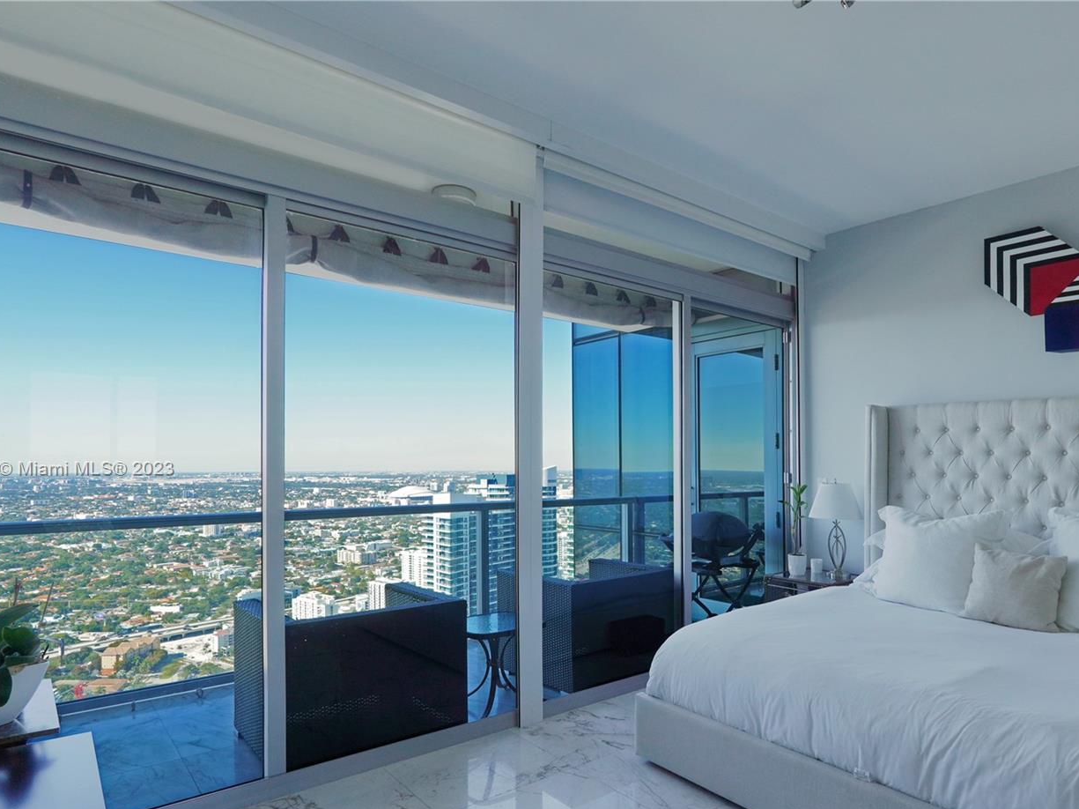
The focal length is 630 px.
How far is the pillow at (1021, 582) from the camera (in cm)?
294.2
